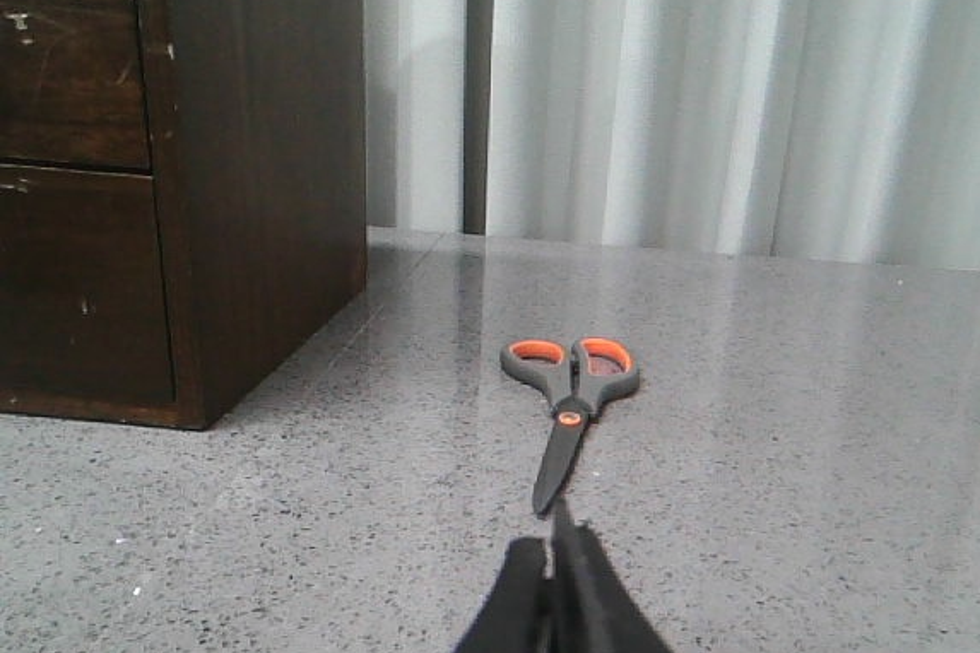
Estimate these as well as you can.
**how far in front of the tool tip is the scissors at (x=570, y=390), along the approach
[m] A rough figure will do. Reply in plain English.**
That'd be 0.30 m.

**Relative to my fingertips, how far to the side is the scissors at (x=570, y=390), in m? A rough figure will do. Reply in plain English.**
I'd say 0.01 m right.

